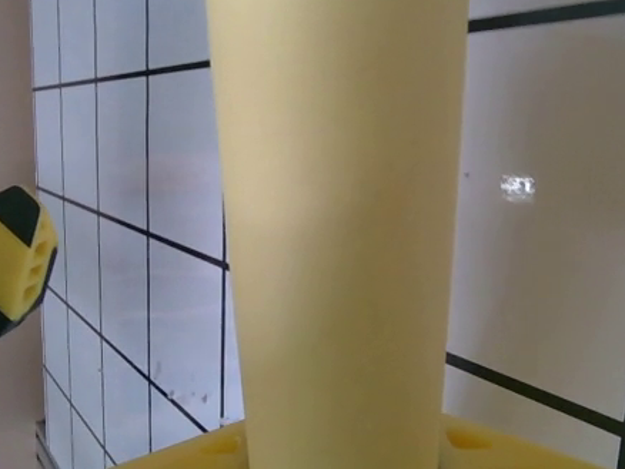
(1) Which is nearer in depth, the spot at x=554, y=91 or the spot at x=83, y=261? Return JSON.
Solution: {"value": "spot at x=554, y=91"}
(2) depth check: the spot at x=617, y=354 vs the spot at x=504, y=161, which is farther
Return JSON.
Solution: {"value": "spot at x=504, y=161"}
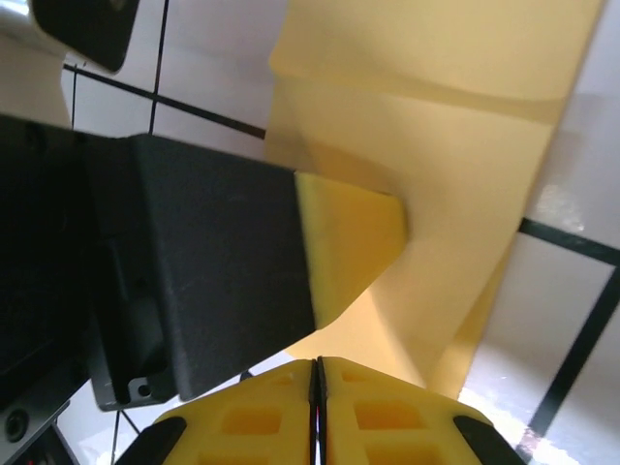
(3) Which is nearer in depth, the spot at x=349, y=85 or the spot at x=94, y=331? Return JSON.
Solution: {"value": "spot at x=94, y=331"}
(4) depth check: the spot at x=546, y=179 vs the spot at x=441, y=334, which is farther
Return JSON.
Solution: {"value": "spot at x=441, y=334"}
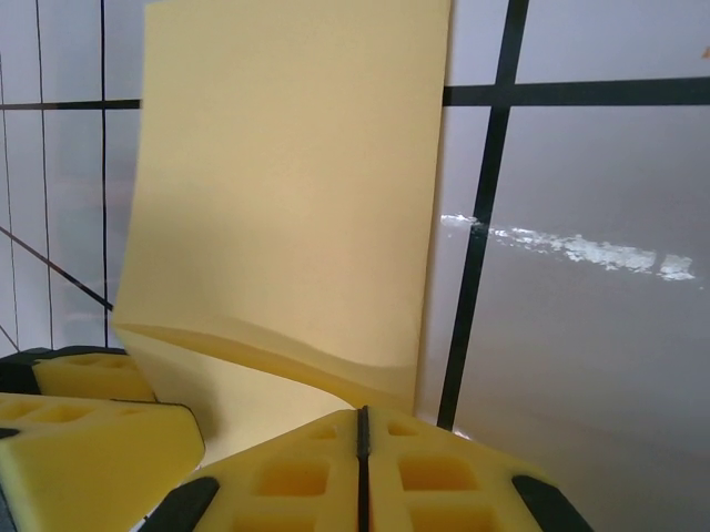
(5) Which is nearer in depth, the spot at x=80, y=263 or the spot at x=77, y=467? Return JSON.
Solution: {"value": "spot at x=77, y=467"}
(6) depth check: the spot at x=239, y=290 vs the spot at x=326, y=422, which is farther
Return JSON.
Solution: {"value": "spot at x=239, y=290"}
